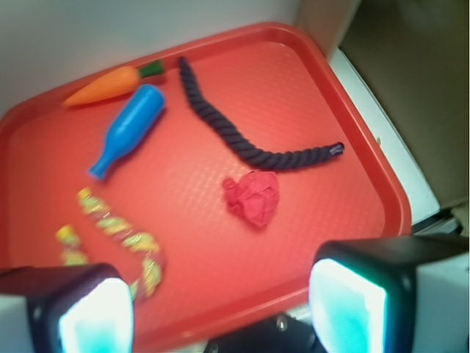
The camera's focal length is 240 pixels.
Query: Would the orange toy carrot seen at x=123, y=80 be in the half of this photo touching the neighbouring image if the neighbour went on the right?
Result: no
Query: A card covers exactly one half of the image, right or left. Which half must it be if the orange toy carrot seen at x=123, y=80 is showing?
Result: right
